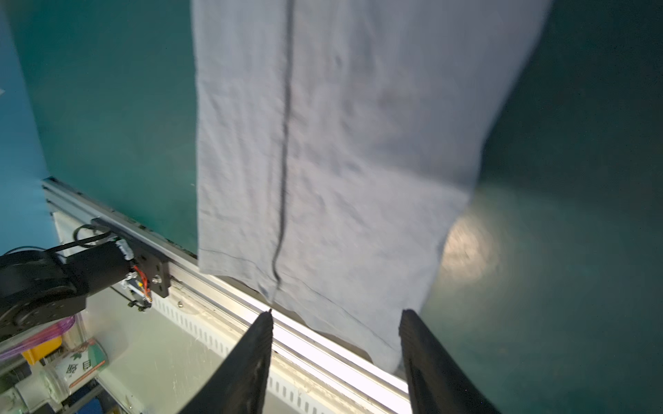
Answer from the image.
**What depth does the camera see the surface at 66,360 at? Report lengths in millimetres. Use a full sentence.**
The distance between the lens and the surface at 66,360 is 533 millimetres.

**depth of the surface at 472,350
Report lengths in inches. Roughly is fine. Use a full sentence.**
Looking through the camera, the surface at 472,350 is about 7 inches away.

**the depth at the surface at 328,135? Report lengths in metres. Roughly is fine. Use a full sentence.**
The range from the camera to the surface at 328,135 is 0.18 metres.

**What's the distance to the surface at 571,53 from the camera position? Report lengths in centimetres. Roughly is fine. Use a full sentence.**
From the viewpoint of this photo, the surface at 571,53 is 12 centimetres away.

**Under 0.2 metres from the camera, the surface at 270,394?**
no

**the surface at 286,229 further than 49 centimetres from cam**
no

